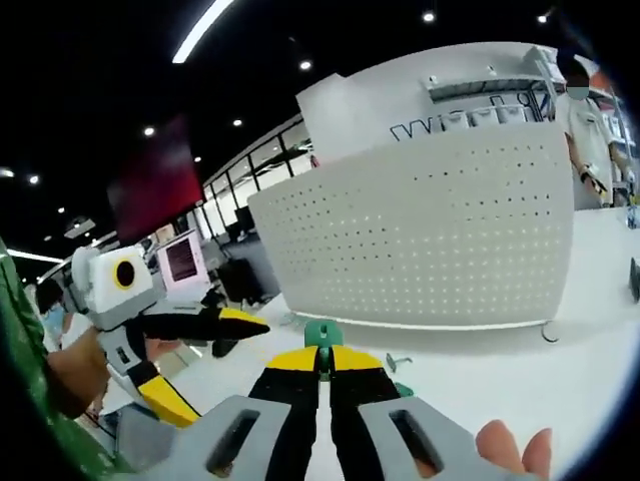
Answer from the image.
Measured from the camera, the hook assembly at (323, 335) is 125 mm away.
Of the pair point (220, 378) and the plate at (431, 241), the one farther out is point (220, 378).
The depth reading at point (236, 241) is 2791 mm.
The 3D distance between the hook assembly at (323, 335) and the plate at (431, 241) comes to 279 mm.
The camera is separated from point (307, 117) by 2604 mm.
